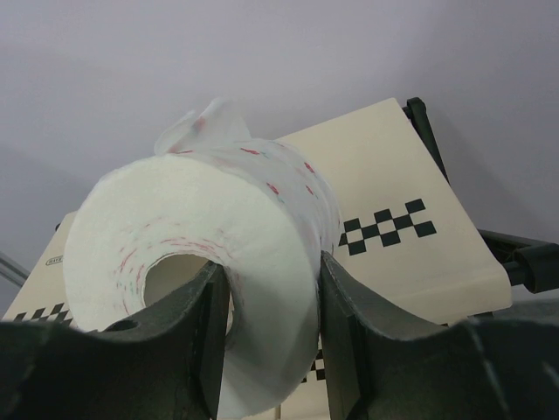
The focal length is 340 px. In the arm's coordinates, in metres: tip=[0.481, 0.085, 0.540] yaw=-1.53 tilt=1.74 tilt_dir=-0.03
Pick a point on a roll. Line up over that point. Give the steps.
Roll: pixel (238, 201)
Where the gripper would land: (273, 258)
Gap right in the picture ≈ 0.003 m
Gap up in the picture ≈ -0.009 m, ignoring height (the point only appears above the landing spot because of the viewpoint)
Picture right, in the arm's axes = (cos(yaw), sin(yaw)) = (cos(-1.53), sin(-1.53)) = (0.041, -0.999)
Picture up, in the arm's axes = (-sin(yaw), cos(yaw)) = (0.999, 0.041)
Move = gap right × picture right + gap up × picture up = 0.003 × (0.041, -0.999) + (-0.009) × (0.999, 0.041) = (-0.009, -0.003) m
Target = tip + move = (0.481, 0.085) + (-0.009, -0.003) = (0.472, 0.082) m
Distance to move = √((-0.009)² + (-0.003)²) = 0.009 m
Lined up before the move (within 0.02 m)? 0.009 < 0.02, so yes
